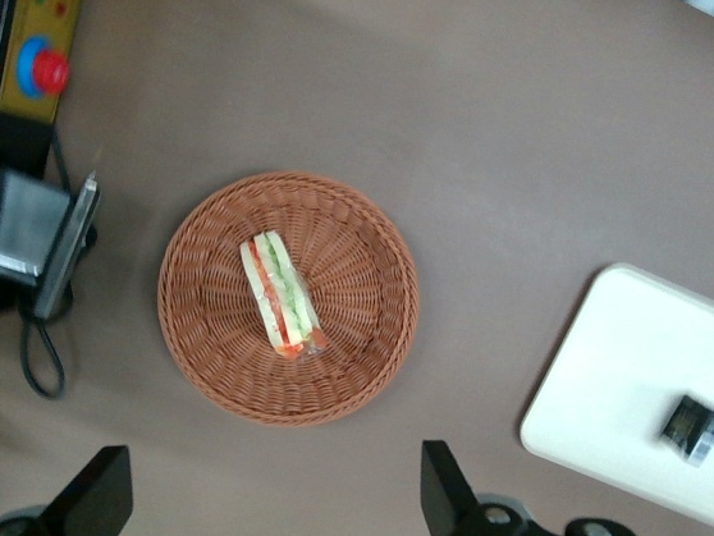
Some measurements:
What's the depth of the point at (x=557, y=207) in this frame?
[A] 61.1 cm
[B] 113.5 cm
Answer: [A] 61.1 cm
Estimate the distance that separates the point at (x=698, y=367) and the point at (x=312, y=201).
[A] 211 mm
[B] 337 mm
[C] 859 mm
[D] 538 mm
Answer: [D] 538 mm
